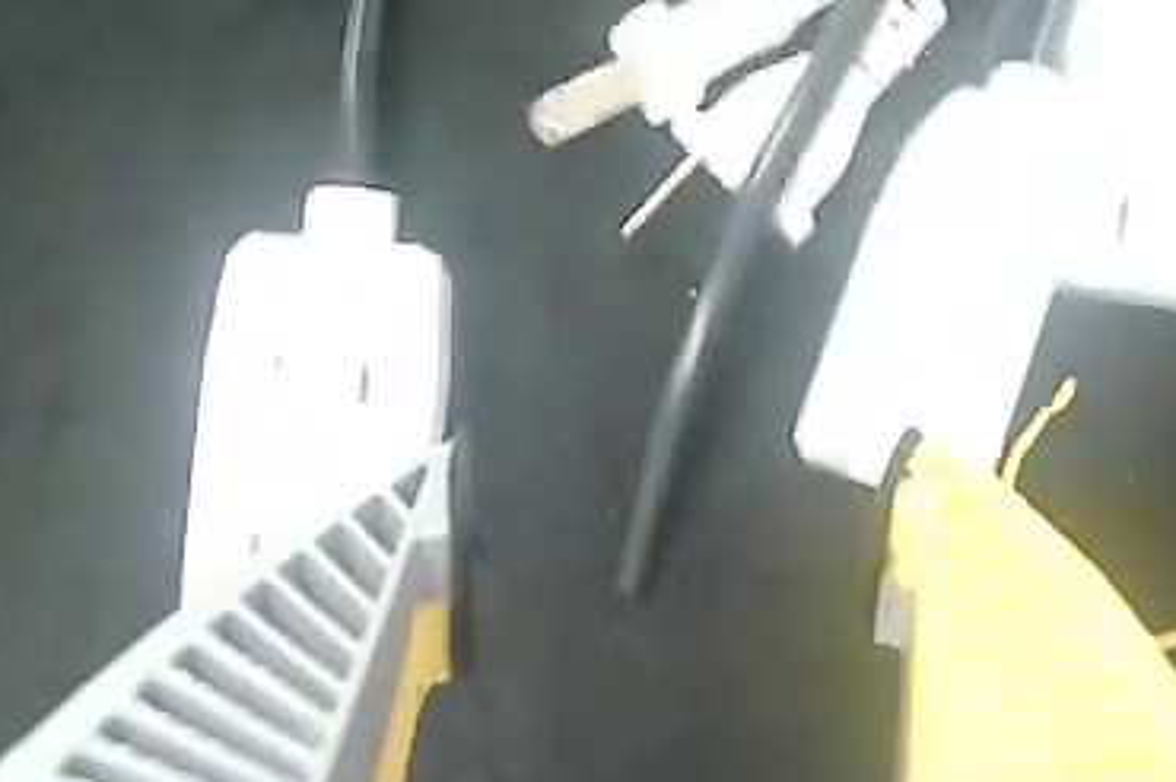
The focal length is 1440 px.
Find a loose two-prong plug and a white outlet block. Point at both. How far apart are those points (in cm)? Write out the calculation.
Loose two-prong plug: pixel (726, 55), depth ≈ 20.0 cm
White outlet block: pixel (316, 370), depth ≈ 19.2 cm
Difference in the image plane ≈ 7.0 cm
Depth difference = 20.0 - 19.2 = 0.8 cm
Total distance = √(difference in the image plane² + depth difference²) = √(7.0² + 0.8²) = 7.0 cm
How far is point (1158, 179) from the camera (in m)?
0.186
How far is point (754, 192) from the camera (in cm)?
19.6
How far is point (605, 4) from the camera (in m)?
0.206
